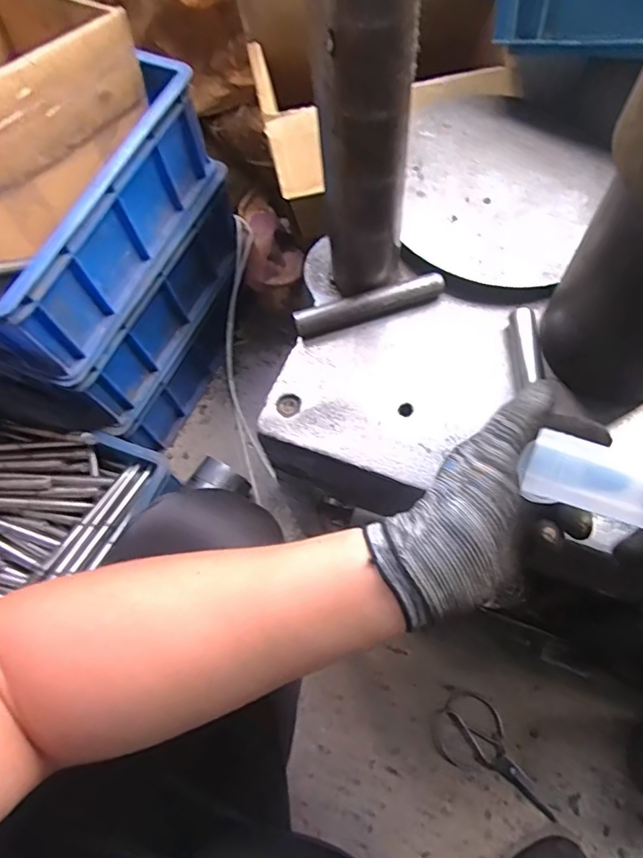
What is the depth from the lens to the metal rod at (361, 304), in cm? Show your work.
Edge pixels: (295, 328), (444, 283)
True size across the line of sight ≈ 14.6 cm
Size in pixels = √((444 - 295)² + (328 - 283)²) = 156 px
Focal length ≈ 520 px
Distance = focal length × true size / size in pixels = 520 × 14.6 / 156 = 48.7 cm
